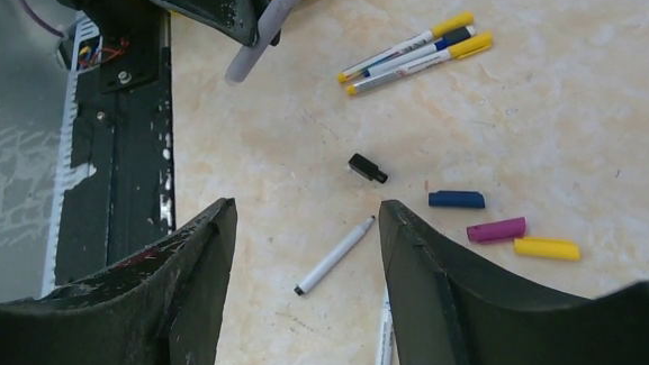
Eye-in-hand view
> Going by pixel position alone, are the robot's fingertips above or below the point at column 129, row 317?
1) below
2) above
2)
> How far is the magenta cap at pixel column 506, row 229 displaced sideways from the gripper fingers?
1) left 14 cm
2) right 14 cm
2)
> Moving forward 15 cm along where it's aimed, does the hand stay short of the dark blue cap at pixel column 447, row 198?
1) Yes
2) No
2)
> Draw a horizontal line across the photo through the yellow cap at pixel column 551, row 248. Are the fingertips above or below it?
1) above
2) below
1)
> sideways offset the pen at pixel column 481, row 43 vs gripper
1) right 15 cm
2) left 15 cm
1)
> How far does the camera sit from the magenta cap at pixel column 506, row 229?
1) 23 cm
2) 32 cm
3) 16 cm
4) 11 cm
2)
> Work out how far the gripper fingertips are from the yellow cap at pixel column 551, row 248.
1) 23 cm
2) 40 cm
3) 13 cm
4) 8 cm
1)
